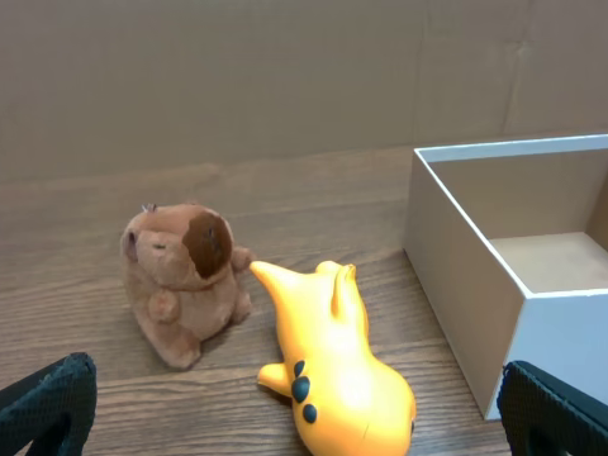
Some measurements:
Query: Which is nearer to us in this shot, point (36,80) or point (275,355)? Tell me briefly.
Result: I'd say point (275,355).
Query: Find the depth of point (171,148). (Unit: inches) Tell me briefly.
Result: The camera is 22.9 inches from point (171,148).
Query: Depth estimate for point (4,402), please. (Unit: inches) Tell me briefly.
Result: I'd say 2.7 inches.
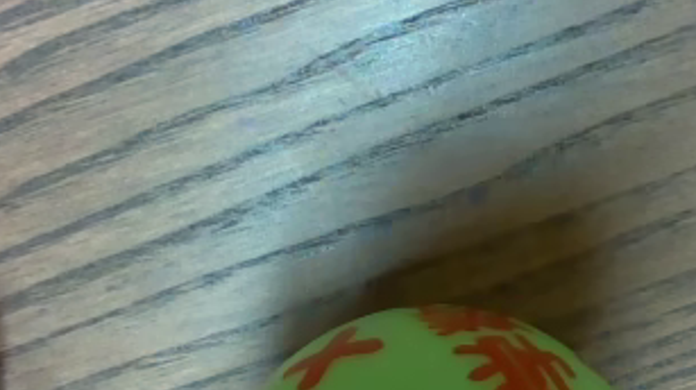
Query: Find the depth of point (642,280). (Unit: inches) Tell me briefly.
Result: The camera is 5.0 inches from point (642,280).
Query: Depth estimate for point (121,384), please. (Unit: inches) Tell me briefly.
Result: I'd say 5.6 inches.
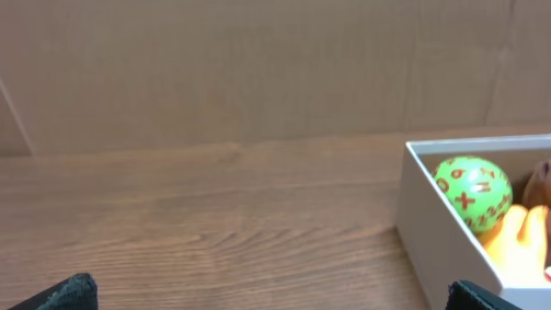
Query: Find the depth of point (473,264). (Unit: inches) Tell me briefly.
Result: The camera is 8.8 inches from point (473,264).
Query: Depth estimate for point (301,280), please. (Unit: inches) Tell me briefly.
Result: I'd say 13.4 inches.
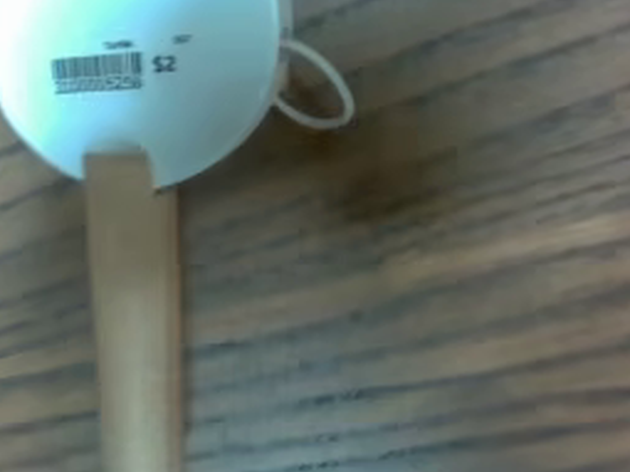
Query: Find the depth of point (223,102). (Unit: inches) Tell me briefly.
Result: The camera is 4.6 inches from point (223,102).
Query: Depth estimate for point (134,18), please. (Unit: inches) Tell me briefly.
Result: I'd say 4.5 inches.
